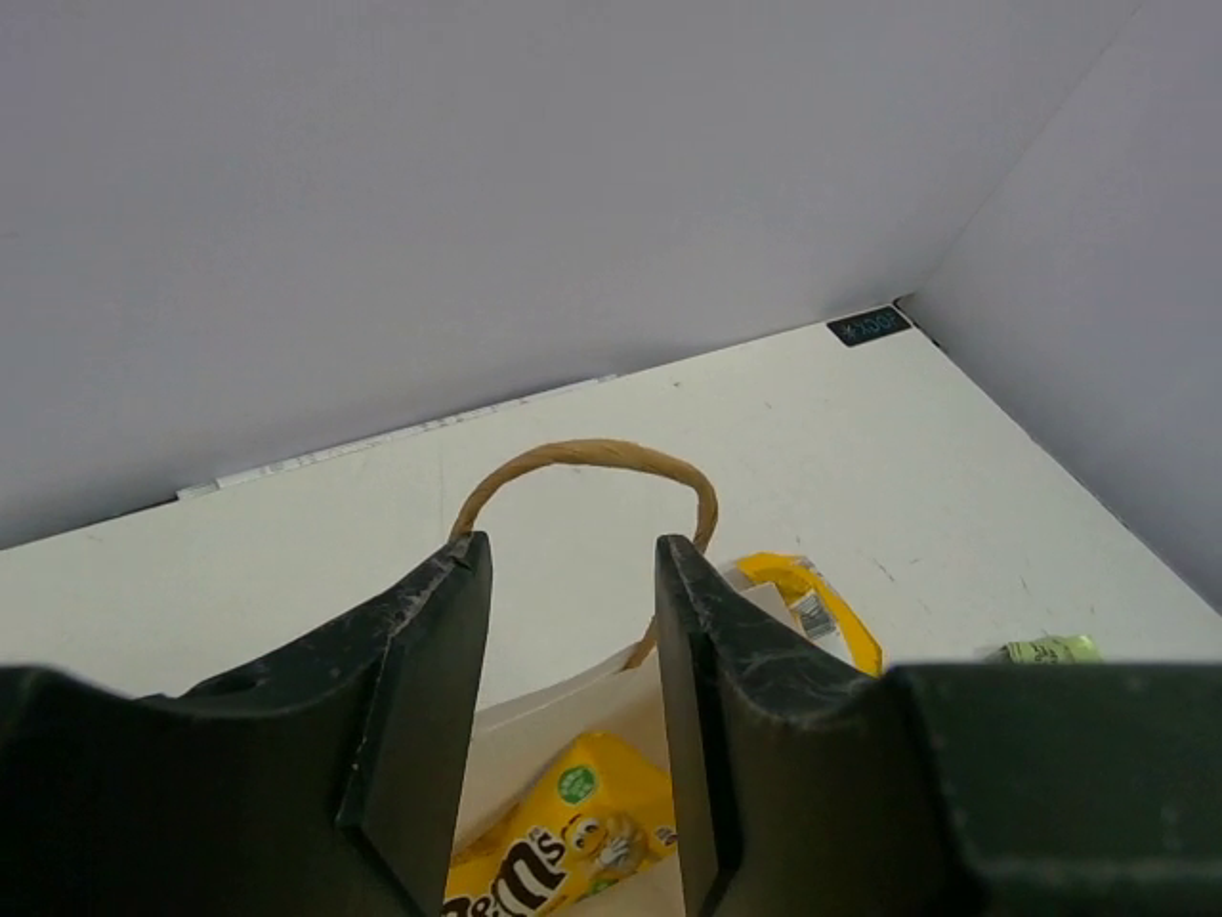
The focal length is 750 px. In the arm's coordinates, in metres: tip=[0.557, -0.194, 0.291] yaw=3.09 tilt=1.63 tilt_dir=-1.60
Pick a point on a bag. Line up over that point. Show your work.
Bag: at (520, 734)
Spot straight below the gripper: (480, 749)
Error right in the picture ≈ 0.012 m
Error up in the picture ≈ 0.006 m
Picture right, in the arm's axes = (cos(yaw), sin(yaw)) = (cos(3.09), sin(3.09)) = (-0.999, 0.052)
Picture up, in the arm's axes = (-sin(yaw), cos(yaw)) = (-0.052, -0.999)
Move = error right × picture right + error up × picture up = 0.012 × (-0.999, 0.052) + 0.006 × (-0.052, -0.999) = (-0.012, -0.005) m
Target = tip + move = (0.557, -0.194) + (-0.012, -0.005) = (0.545, -0.199) m
Length of the move = √((-0.012)² + (-0.005)²) = 0.013 m
Lined up before the move (within 0.02 m)? 0.013 < 0.02, so yes
